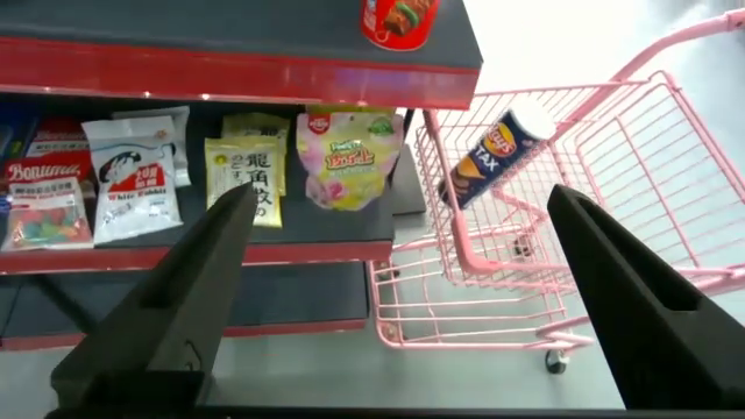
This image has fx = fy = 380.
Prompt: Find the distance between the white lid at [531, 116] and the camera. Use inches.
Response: Approx. 19.2 in

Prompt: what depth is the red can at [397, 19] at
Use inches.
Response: Approx. 11.9 in

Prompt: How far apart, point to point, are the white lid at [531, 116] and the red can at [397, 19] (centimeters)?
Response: Approx. 26.4 cm

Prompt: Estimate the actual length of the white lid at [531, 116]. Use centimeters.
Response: Approx. 6.5 cm

